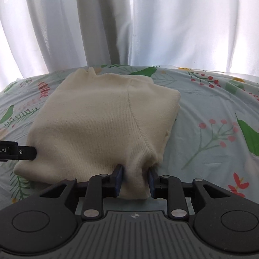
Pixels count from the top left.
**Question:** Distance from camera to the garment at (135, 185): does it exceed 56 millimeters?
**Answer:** Yes

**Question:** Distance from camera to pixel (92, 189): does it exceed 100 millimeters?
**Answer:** No

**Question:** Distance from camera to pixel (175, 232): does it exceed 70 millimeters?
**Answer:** No

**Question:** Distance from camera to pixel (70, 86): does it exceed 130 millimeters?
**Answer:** Yes

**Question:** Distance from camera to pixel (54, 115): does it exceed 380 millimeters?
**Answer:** No

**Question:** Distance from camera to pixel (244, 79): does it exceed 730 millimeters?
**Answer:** No

